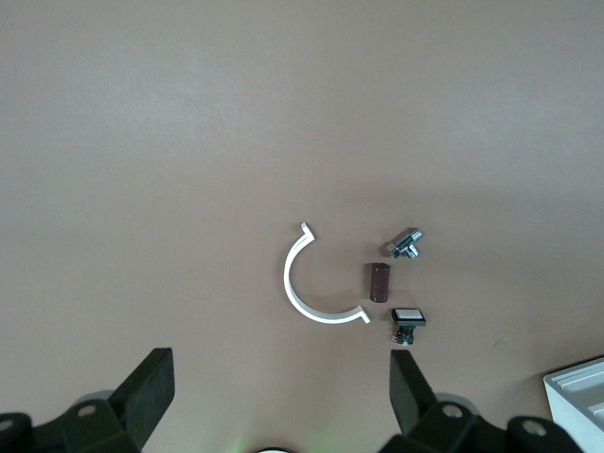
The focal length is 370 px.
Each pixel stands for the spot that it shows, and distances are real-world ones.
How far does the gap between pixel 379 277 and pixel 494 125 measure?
0.30 metres

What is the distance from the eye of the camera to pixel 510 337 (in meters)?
0.65

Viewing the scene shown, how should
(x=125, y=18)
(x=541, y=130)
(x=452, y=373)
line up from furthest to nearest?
(x=452, y=373) → (x=541, y=130) → (x=125, y=18)

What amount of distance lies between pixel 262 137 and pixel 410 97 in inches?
9.25

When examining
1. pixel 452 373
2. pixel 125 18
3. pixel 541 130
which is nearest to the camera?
pixel 125 18

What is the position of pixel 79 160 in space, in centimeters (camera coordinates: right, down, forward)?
(-34.8, -10.2, 57.4)

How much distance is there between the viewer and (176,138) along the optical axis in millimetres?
569

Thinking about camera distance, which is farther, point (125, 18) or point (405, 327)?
point (405, 327)

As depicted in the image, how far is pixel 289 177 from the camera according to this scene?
58.5 centimetres

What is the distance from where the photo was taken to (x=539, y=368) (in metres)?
0.67

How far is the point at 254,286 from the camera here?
62.4cm

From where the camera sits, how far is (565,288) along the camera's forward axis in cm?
63.4

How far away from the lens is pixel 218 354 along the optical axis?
651 millimetres

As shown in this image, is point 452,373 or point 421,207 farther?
point 452,373

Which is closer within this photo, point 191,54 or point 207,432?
point 191,54

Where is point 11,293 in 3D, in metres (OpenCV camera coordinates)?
(-0.491, 0.114, 0.621)

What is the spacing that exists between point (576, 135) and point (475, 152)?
16.3 cm

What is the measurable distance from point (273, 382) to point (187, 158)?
0.42m

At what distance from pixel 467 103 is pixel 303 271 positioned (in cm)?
37.1

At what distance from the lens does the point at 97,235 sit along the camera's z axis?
0.60m

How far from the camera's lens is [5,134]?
22.19 inches

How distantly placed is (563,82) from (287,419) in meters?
0.73

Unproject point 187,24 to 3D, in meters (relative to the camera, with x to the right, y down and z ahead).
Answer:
(-0.166, -0.294, 0.535)
